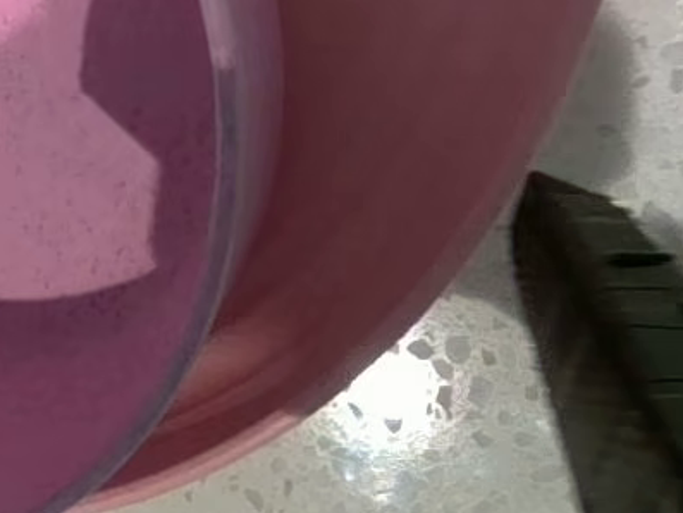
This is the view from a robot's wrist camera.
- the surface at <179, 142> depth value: 159 mm
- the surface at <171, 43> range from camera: 157 mm
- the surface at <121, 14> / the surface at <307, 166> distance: 34 mm
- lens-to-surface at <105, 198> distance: 165 mm
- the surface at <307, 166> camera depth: 160 mm
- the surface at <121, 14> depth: 157 mm
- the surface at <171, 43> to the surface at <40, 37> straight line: 21 mm
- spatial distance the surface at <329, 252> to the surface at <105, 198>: 36 mm
